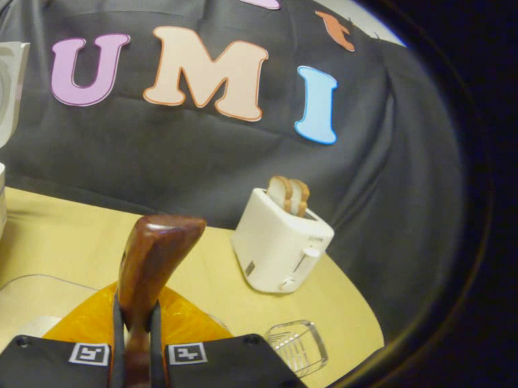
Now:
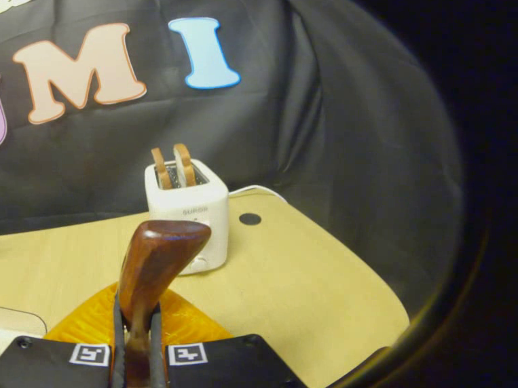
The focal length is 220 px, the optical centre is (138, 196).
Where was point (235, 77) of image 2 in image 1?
[333, 138]
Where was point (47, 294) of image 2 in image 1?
hidden
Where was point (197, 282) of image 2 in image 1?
[272, 302]
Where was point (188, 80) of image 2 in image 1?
[297, 124]
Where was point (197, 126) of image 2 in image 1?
[289, 167]
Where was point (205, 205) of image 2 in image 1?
[320, 237]
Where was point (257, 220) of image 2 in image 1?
hidden
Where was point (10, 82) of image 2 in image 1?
[135, 52]
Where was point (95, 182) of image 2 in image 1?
[176, 181]
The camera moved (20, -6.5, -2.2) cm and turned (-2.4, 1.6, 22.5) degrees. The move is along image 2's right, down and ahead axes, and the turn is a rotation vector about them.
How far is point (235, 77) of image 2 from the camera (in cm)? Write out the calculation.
Match in image 1: (333, 138)
Lens distortion: too large to triangulate
Estimated depth ≈ 52.1 cm
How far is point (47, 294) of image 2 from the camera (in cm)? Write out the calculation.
Match in image 1: hidden, so can't triangulate
Estimated depth ≈ 35.1 cm
